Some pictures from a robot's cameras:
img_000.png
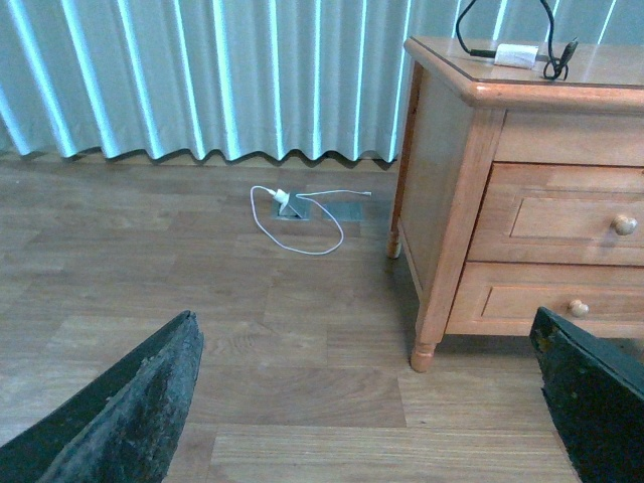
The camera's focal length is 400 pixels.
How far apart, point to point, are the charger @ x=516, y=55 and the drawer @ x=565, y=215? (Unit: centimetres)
approximately 21.5 cm

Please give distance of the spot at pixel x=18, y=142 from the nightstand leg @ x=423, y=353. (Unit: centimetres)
approximately 153.1 cm

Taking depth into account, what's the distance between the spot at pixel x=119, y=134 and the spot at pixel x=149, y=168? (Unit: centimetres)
approximately 15.9 cm

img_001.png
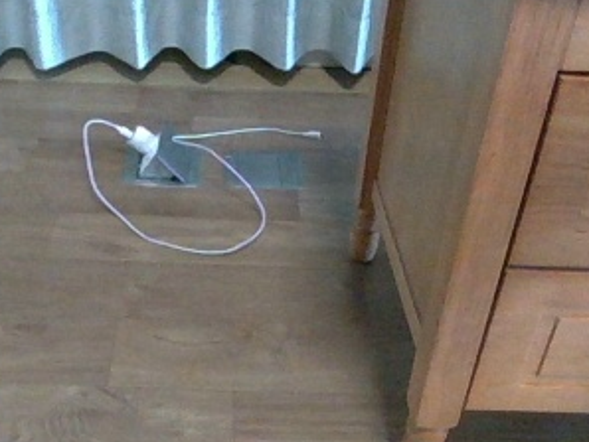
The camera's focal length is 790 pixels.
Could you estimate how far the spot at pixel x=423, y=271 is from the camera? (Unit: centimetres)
approximately 71.0 cm

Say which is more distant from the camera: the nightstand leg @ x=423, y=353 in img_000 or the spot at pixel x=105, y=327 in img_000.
the spot at pixel x=105, y=327 in img_000

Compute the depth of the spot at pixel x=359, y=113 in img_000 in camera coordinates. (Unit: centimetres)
approximately 141.2 cm

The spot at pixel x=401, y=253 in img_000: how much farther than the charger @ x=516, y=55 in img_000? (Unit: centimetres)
approximately 56.7 cm

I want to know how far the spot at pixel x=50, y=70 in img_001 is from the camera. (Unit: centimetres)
approximately 148.3 cm

